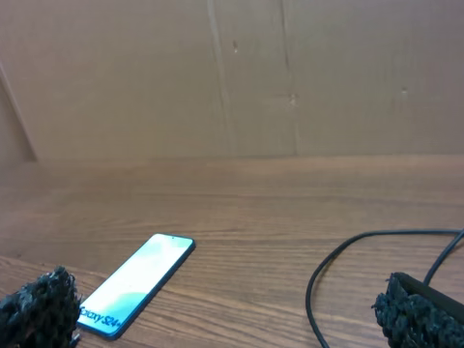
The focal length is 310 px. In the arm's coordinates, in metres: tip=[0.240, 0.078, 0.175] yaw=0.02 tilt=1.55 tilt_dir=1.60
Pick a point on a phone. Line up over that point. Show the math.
Phone: at (114, 304)
Where the gripper would land: below the picture
Offset right in the picture ≈ -0.171 m
Offset up in the picture ≈ 0.177 m
Picture right, in the arm's axes = (cos(yaw), sin(yaw)) = (cos(0.02), sin(0.02)) = (1.000, 0.020)
Picture up, in the arm's axes = (-sin(yaw), cos(yaw)) = (-0.020, 1.000)
Move = offset right × picture right + offset up × picture up = -0.171 × (1.000, 0.020) + 0.177 × (-0.020, 1.000) = (-0.175, 0.174) m
Target = tip + move = (0.240, 0.078) + (-0.175, 0.174) = (0.065, 0.252) m
Length of the move = √((-0.175)² + 0.174²) = 0.247 m
Already lined up (within 0.02 m)? 0.247 ≥ 0.02, so no
